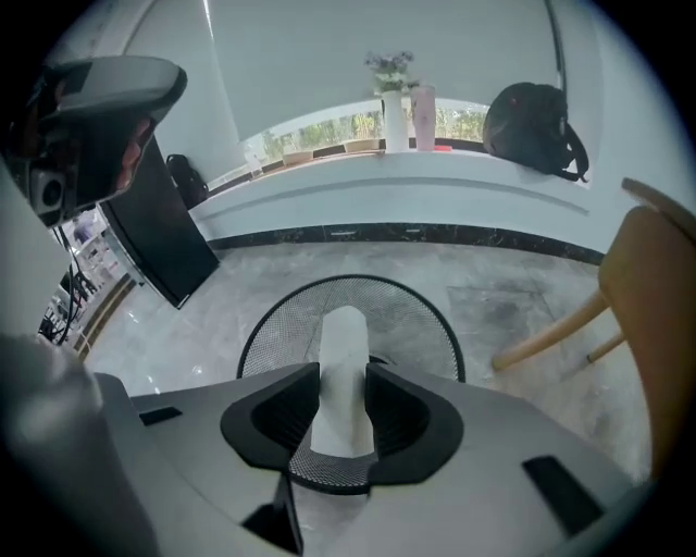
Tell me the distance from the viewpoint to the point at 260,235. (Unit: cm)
91.9
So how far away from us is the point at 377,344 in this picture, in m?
0.418
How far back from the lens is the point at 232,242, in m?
1.018
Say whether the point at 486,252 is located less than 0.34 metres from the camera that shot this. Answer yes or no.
no
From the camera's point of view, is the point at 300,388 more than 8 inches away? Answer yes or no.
no
